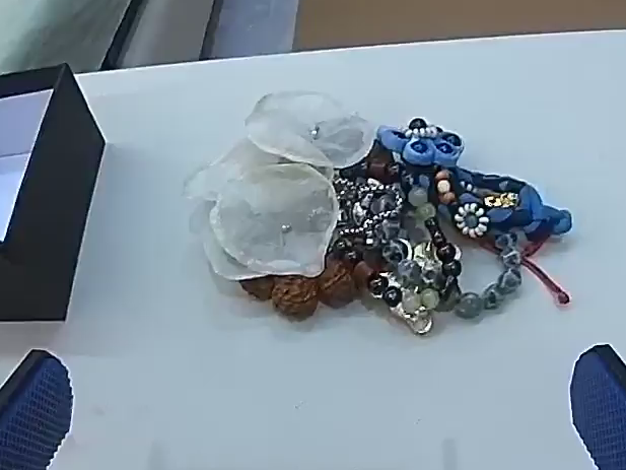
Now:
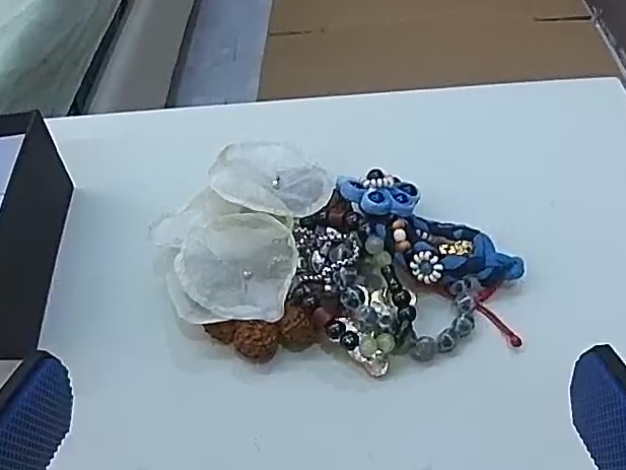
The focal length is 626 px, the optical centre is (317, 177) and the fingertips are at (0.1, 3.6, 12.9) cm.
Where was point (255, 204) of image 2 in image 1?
[293, 154]
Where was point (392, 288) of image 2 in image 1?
[436, 242]
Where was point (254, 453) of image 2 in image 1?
[291, 413]
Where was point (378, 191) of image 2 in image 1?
[421, 141]
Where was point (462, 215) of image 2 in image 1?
[506, 167]
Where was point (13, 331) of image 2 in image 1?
[42, 293]
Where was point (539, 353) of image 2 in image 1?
[586, 312]
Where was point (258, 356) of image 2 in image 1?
[297, 313]
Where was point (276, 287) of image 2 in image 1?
[316, 241]
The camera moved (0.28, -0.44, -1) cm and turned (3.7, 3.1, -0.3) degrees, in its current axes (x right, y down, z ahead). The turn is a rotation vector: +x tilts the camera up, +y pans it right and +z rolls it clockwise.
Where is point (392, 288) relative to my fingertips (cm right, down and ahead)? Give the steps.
Match in image 1: (436, 242)
Lens distortion: small
Corrected for the turn = (436, 242) rotated by (-3.7, -3.1, 0.3) degrees = (402, 283)
Disparity in x = 402 − 392 = 10 px
Pixels from centre = 402 − 317 = 85 px
Depth = (focal length × move right − pixels from centre × move ahead) ÷ disparity = (626 × 0.28 − 85 × (-1)) ÷ 10 = (175.28 − (-85)) ÷ 10 = 260.28 ÷ 10 = 26.0 cm
Right of the camera = (x − centre x) × depth ÷ focal length = (392 − 317) × 26.0 ÷ 626 = 3.1 cm
Down from the camera = (y − centre y) × depth ÷ focal length = (288 − 177) × 26.0 ÷ 626 = 4.6 cm
From the fingertips = (right, down, depth) − fingertips = (3.1, 4.6, 26.0) − (0.1, 3.6, 12.9) = (3.0, 1.0, 13.1) cm
If I closed now, would that point be between the fingertips? no
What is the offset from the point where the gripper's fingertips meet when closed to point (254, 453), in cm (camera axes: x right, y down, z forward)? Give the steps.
Match in image 1: (291, 413)
Lens distortion: too large to triangulate
Estimated depth ≈ 23.4 cm
Right of the camera ≈ -2.6 cm
Down from the camera ≈ 11.1 cm
From the fingertips = (right, down, depth) − fingertips = (-2.6, 11.1, 23.4) − (0.1, 3.6, 12.9) = (-2.7, 7.5, 10.5) cm
If I closed now, would that point be between the fingertips? no
